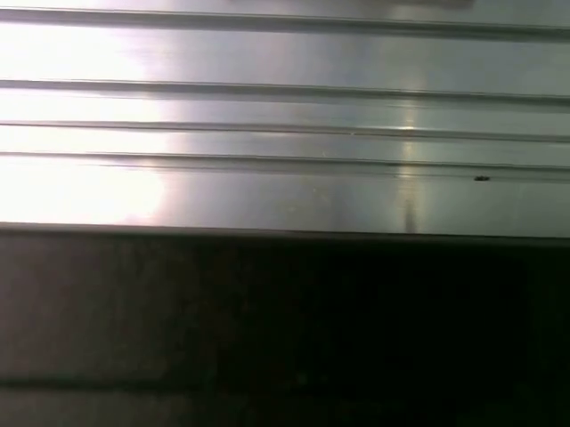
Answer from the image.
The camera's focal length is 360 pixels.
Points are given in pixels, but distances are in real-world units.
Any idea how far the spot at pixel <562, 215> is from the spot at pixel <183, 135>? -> About 22.2 centimetres, straight-line.
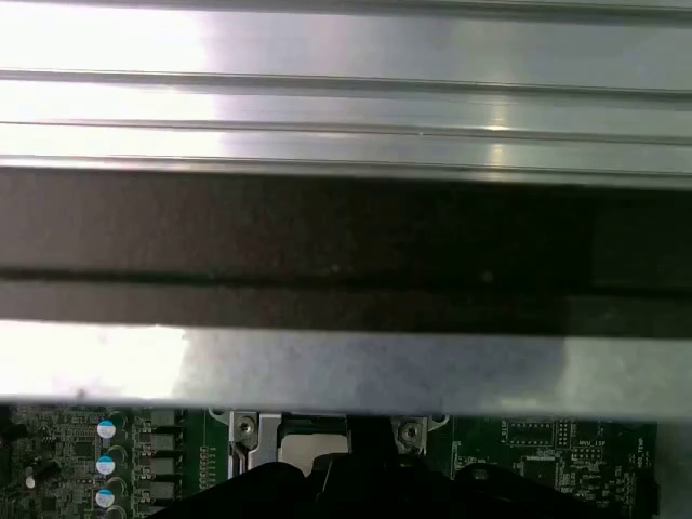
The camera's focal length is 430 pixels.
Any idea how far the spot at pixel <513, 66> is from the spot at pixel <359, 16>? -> About 7.8 centimetres, straight-line.
